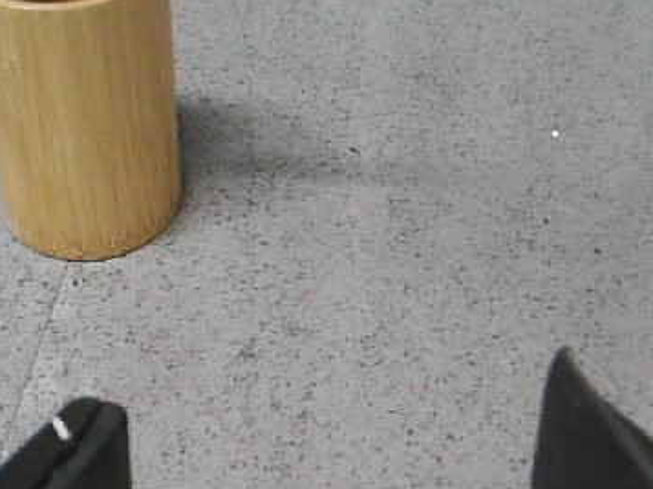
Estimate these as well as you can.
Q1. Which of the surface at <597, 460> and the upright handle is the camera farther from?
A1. not found

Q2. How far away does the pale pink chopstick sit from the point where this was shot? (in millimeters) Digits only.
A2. not in view

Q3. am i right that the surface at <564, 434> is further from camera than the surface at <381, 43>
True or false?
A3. false

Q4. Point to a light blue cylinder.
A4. light blue cylinder not found

